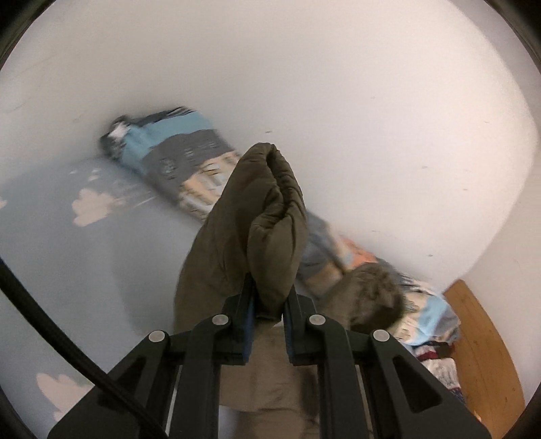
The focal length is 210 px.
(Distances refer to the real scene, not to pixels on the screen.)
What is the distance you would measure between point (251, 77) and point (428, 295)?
1.321m

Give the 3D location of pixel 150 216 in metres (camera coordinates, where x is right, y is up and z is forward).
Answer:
(-0.280, 0.023, 0.429)

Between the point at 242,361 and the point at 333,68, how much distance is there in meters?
1.093

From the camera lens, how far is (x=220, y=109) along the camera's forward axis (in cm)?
90.7

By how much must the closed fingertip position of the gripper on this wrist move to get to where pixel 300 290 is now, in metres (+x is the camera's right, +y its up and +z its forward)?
(0.089, -0.154, 0.452)

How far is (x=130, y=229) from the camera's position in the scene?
0.361m

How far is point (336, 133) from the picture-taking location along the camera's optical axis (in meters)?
0.871

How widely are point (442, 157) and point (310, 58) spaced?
0.844m

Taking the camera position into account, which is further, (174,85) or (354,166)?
(354,166)

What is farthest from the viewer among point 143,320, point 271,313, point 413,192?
point 413,192

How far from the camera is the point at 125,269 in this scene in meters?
0.295

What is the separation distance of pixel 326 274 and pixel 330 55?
0.980m

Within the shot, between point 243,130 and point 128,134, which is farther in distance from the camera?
point 243,130

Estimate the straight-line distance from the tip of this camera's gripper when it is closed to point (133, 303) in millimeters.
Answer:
271

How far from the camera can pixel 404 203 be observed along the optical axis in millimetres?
918

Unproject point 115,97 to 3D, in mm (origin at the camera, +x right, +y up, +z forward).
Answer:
(-446, 370, 383)

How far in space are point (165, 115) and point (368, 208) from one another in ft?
3.254

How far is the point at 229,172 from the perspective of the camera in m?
0.611

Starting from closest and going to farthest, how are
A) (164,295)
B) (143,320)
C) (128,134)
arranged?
(143,320) < (164,295) < (128,134)

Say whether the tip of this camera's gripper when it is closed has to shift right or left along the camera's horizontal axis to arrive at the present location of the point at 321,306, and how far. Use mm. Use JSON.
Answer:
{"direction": "right", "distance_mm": 125}

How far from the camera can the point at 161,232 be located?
1.374ft

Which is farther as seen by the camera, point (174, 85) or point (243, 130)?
point (243, 130)

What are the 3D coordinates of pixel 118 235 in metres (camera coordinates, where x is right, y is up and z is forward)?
(-0.300, -0.019, 0.331)

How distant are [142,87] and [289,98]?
65.5 cm

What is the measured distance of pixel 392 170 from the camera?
0.874m

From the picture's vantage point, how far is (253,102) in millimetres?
880

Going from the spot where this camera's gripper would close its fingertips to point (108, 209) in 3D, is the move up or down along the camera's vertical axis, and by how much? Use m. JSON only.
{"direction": "up", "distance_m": 0.071}
